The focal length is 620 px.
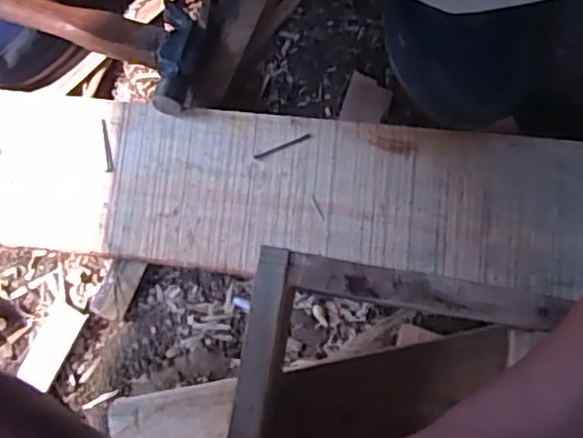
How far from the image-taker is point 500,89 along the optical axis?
46.0cm

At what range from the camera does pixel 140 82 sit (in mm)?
504

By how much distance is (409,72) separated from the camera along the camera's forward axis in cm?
48.4

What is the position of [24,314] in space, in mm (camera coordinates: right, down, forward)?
(-205, 71, 484)

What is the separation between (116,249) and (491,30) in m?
0.325

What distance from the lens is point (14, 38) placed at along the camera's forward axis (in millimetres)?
464

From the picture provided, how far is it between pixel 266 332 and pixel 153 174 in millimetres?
214

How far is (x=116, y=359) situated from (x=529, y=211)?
31.8 centimetres

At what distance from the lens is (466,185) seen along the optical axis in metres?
0.448

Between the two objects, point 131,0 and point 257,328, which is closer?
point 257,328

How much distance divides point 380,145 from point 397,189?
0.035 metres

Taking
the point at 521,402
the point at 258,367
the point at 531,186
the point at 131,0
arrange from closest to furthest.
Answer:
the point at 521,402 → the point at 258,367 → the point at 531,186 → the point at 131,0

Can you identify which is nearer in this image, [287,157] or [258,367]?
[258,367]

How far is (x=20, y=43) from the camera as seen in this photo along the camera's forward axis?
46.6 centimetres

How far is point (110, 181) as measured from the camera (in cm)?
46.7

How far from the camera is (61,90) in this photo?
492 millimetres

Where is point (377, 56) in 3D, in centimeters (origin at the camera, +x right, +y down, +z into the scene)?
(7.1, -13.5, 50.2)

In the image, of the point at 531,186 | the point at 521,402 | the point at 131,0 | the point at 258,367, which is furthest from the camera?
the point at 131,0

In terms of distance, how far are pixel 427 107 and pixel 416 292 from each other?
0.734 feet

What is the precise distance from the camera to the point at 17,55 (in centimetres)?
47.2

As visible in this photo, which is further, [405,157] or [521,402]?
[405,157]

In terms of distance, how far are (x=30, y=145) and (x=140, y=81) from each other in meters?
0.100

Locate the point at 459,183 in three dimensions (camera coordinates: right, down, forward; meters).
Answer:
(0.121, -0.027, 0.449)
